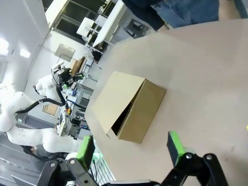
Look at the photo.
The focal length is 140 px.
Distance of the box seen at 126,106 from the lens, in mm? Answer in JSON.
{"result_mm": 388}

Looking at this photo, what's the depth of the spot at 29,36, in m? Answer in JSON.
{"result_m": 3.152}

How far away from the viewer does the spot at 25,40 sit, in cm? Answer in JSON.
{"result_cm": 301.1}

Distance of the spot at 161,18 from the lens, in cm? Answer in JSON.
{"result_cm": 53.0}

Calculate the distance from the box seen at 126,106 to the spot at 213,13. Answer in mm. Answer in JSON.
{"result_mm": 444}

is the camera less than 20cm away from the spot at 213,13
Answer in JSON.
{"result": false}

